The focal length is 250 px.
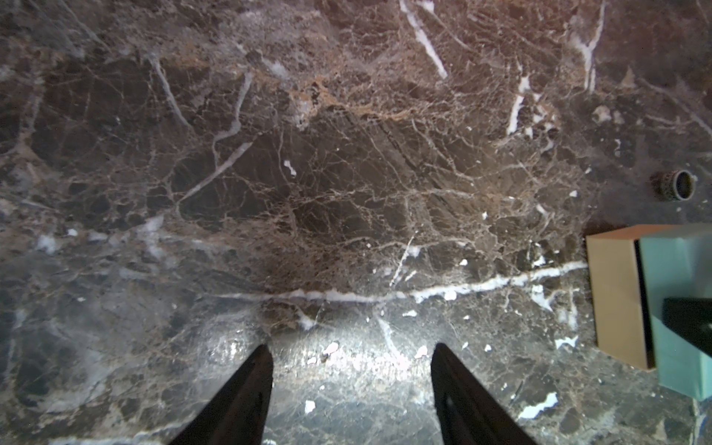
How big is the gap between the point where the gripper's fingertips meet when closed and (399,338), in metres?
0.062

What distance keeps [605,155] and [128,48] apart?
0.976 ft

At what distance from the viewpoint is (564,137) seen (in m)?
0.170

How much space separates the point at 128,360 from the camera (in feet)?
0.396

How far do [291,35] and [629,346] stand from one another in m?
0.263

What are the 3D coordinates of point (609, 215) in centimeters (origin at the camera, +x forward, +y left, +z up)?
(17.7, -18.5, 0.0)

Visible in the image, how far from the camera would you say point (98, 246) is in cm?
11.9

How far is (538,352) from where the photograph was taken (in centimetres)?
16.5

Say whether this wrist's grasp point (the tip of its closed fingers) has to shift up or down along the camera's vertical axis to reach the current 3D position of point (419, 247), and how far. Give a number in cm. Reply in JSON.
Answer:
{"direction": "up", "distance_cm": 3.3}

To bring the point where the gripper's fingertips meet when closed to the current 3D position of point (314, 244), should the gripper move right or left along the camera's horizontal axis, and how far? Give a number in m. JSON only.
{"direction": "left", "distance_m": 0.019}

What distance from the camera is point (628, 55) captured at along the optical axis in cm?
18.1

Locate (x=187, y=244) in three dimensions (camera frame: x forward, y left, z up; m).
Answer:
(0.126, 0.082, -0.013)

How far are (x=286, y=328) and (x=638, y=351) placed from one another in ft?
0.677

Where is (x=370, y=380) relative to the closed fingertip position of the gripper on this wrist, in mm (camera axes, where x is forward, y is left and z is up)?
(48, -12, -38)

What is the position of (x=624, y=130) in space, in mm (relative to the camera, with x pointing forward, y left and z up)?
(180, -200, 58)

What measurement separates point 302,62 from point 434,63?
80 mm

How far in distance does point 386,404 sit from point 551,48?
241 millimetres

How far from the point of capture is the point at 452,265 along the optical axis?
0.154 metres

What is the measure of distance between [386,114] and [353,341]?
0.125 metres

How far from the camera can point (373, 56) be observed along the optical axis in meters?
0.145

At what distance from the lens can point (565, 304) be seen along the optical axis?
16.9 cm

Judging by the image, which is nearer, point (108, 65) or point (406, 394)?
point (108, 65)

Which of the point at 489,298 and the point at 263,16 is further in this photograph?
the point at 489,298

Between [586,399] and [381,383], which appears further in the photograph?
[586,399]

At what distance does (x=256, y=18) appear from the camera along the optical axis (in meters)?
0.133
